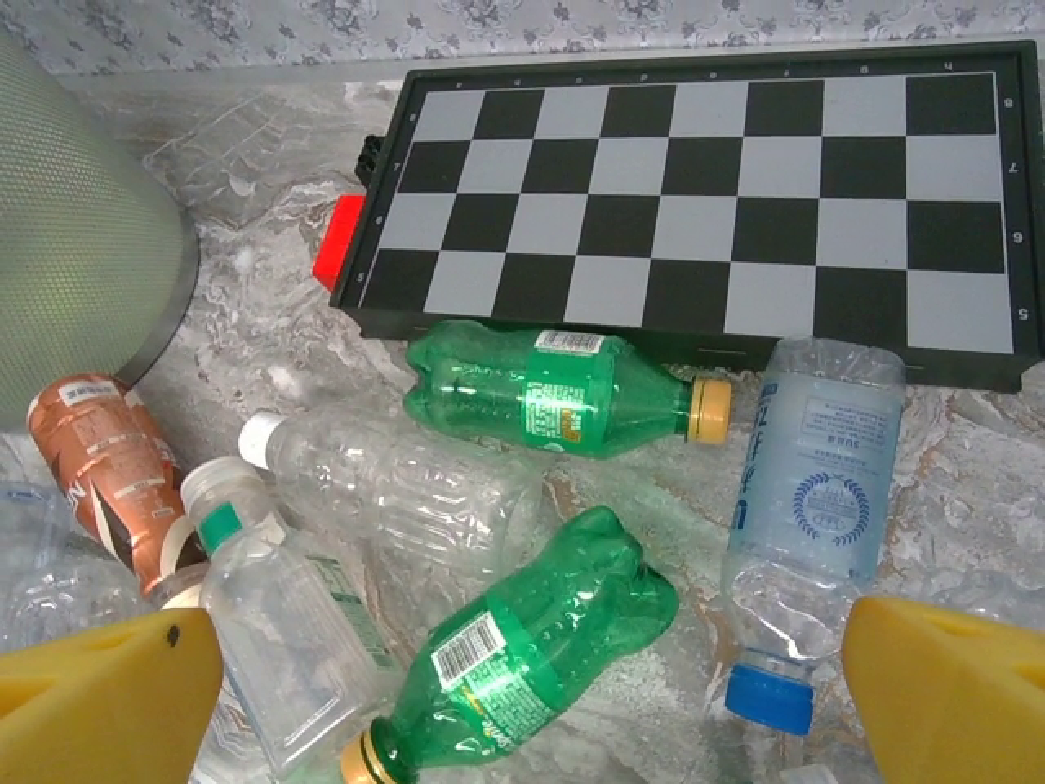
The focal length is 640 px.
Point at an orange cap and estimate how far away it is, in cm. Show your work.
Location: (712, 396)
Opposite edges: (706, 441), (715, 380)
Apparent size = √((715 − 706)² + (441 − 380)²) = 62 px
Physical size ≈ 2.8 cm
Distance from the camera = focal length × physical size / apparent size = 640 × 2.8 / 62 = 28.9 cm
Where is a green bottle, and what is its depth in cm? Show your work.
Location: (510, 660)
Opposite edges: (454, 615), (543, 726)
Apparent size = √((543 − 454)² + (726 − 615)²) = 142 px
Physical size ≈ 5.7 cm
Distance from the camera = focal length × physical size / apparent size = 640 × 5.7 / 142 = 25.7 cm
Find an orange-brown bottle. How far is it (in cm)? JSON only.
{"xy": [106, 453], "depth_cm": 34.6}
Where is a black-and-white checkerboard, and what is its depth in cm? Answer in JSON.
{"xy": [730, 204], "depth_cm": 33.0}
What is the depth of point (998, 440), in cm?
29.6
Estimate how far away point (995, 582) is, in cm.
26.9
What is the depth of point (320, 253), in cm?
39.8
